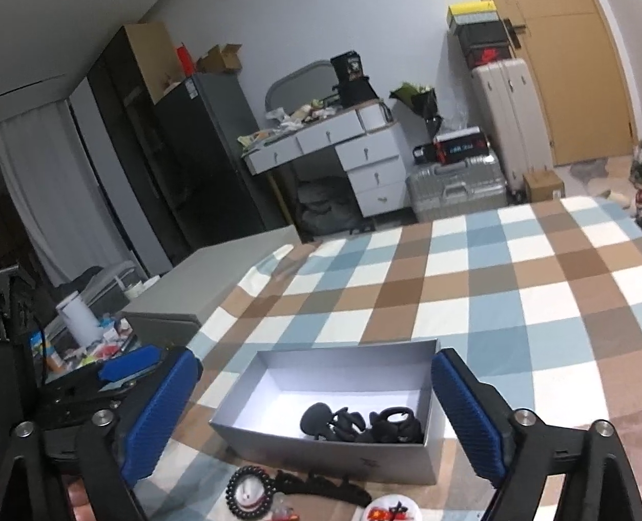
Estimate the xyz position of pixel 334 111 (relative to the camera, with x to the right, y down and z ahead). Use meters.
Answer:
(0.082, -0.855, 1.675)

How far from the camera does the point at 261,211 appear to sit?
6.944 ft

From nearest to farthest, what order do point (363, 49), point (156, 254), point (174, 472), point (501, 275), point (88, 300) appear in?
point (174, 472) → point (501, 275) → point (88, 300) → point (363, 49) → point (156, 254)

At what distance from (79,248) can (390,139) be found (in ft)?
9.990

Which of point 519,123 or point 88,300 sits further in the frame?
point 88,300

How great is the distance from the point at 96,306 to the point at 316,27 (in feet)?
7.315

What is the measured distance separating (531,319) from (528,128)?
1.442 m

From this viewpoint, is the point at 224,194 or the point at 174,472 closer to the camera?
the point at 174,472

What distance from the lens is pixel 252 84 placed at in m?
2.123

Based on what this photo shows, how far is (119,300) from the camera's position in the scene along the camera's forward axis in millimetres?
1484

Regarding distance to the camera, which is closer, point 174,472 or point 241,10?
point 174,472

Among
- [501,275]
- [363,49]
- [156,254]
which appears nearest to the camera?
[501,275]

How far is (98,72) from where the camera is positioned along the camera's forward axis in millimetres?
2000

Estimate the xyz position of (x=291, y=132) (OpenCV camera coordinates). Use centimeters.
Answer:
(-17.6, -76.6, 178.2)

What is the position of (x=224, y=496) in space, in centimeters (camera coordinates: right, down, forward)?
(-8.8, 21.7, 22.0)

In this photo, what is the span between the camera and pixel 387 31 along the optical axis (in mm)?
1624

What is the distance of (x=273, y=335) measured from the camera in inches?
17.68

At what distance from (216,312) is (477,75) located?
156.7 centimetres

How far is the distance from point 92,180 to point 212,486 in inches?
134.53

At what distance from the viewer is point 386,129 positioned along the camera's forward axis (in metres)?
1.574

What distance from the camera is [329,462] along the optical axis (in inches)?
7.72

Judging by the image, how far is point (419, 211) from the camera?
1.472 m

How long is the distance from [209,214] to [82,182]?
5.792 feet
